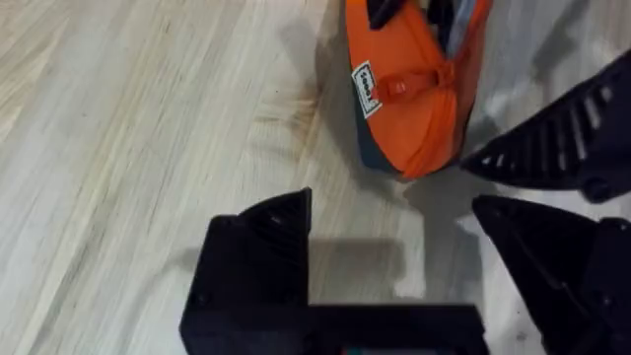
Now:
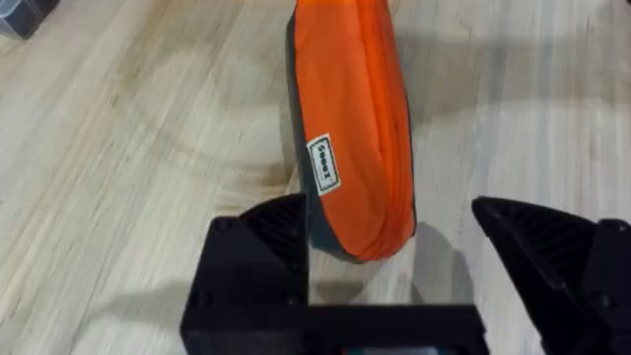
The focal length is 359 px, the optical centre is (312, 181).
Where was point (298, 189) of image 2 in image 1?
[329, 103]
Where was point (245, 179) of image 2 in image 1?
[282, 94]
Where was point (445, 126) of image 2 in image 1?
hidden
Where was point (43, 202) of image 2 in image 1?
[117, 115]
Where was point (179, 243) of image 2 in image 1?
[228, 148]
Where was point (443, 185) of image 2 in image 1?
hidden
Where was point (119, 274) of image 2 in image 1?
[181, 173]
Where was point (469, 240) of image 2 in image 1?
hidden
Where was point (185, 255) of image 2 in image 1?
[233, 159]
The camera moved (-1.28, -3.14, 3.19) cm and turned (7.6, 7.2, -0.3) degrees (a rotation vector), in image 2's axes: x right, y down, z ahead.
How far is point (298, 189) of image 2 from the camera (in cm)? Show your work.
Match in image 1: (329, 103)
Lens distortion: small
Corrected for the turn = (329, 103) rotated by (-7.6, -7.2, 0.3) degrees = (284, 152)
Disparity in y = 152 − 189 = -37 px
Pixels from centre = 152 − 181 = -29 px
Depth = (focal length × move down − pixels from centre × move ahead) / disparity = (359 × (-3.14) − (-29) × 3.19) / (-37) = (-1127.26 − (-92.51)) / (-37) = -1034.75 / (-37) = 28.0 cm
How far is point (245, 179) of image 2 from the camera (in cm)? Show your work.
Match in image 1: (282, 94)
Lens distortion: small
Corrected for the turn = (282, 94) rotated by (-7.6, -7.2, 0.3) degrees = (237, 142)
Disparity in y = 142 − 179 = -37 px
Pixels from centre = 142 − 181 = -39 px
Depth = (focal length × move down − pixels from centre × move ahead) / disparity = (359 × (-3.14) − (-39) × 3.19) / (-37) = (-1127.26 − (-124.41)) / (-37) = -1002.85 / (-37) = 27.1 cm
